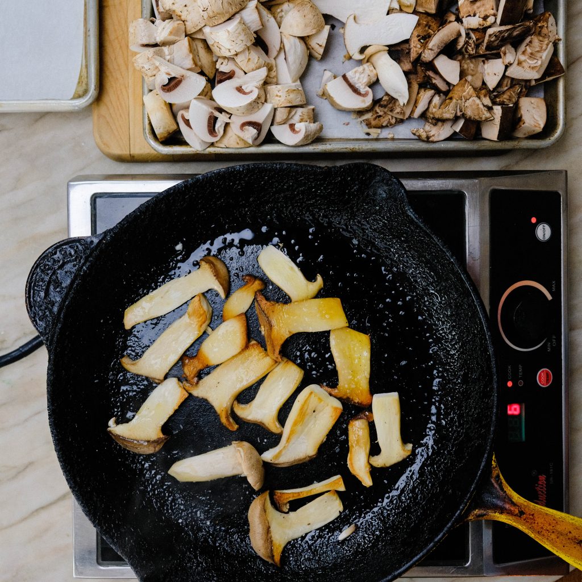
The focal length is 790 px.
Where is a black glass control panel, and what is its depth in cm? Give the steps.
Location: (527, 356)
Edges: (527, 192), (530, 556)
Size in the image = sqrt((530 - 527)^2 + (556 - 192)^2) = 364 px
Physical size: about 26.5 cm
Distance = focal length * physical size / size in the image = 790 * 26.5 / 364 = 57.5 cm
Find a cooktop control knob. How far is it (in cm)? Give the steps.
Location: (525, 315)
Edges: (522, 350), (528, 281)
Size in the image = sqrt((528 - 522)^2 + (350 - 281)^2) = 69 px
Physical size: about 5.1 cm
Distance = focal length * physical size / size in the image = 790 * 5.1 / 69 = 58.4 cm
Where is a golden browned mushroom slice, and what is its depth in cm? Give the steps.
Location: (179, 291)
Edges: (123, 320), (225, 268)
Size in the image = sqrt((225 - 123)^2 + (320 - 268)^2) = 114 px
Physical size: about 8.2 cm
Distance = focal length * physical size / size in the image = 790 * 8.2 / 114 = 56.8 cm
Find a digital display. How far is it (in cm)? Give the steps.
Location: (516, 422)
Edges: (516, 402), (516, 441)
Size in the image = 441 - 402 = 39 px
Physical size: about 2.9 cm
Distance = focal length * physical size / size in the image = 790 * 2.9 / 39 = 58.7 cm
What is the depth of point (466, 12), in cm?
57.3
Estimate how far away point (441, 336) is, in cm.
57.6
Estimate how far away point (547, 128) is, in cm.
59.5
